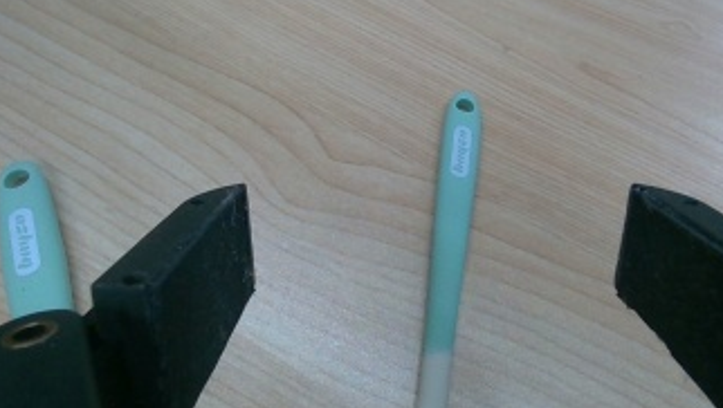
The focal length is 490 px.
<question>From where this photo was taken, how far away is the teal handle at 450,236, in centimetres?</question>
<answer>Around 17.1 cm</answer>
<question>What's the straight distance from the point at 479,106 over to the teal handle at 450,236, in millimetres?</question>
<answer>Around 62 mm</answer>
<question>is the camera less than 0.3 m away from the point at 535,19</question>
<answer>Yes</answer>
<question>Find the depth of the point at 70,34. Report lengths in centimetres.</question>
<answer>Around 21.6 cm</answer>
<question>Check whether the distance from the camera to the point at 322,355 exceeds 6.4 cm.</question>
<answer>Yes</answer>
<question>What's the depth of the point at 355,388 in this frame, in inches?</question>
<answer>Around 6.0 in</answer>
